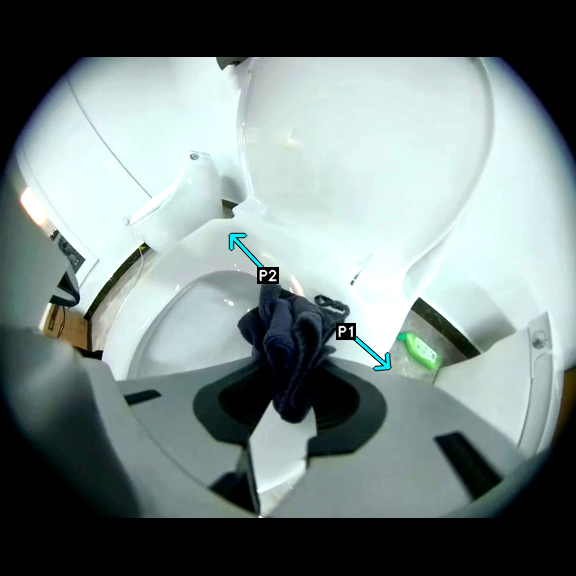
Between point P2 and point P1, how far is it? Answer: 66.5 cm
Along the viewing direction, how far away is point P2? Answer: 20.7 cm
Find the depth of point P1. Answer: 42.6 cm
